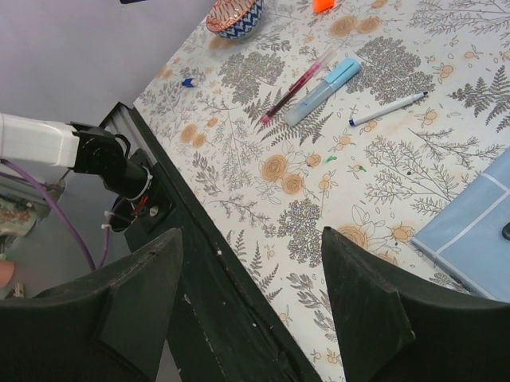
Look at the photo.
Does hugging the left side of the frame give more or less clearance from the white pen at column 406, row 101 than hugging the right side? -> More.
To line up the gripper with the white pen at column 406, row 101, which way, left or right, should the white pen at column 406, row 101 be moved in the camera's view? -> Left.
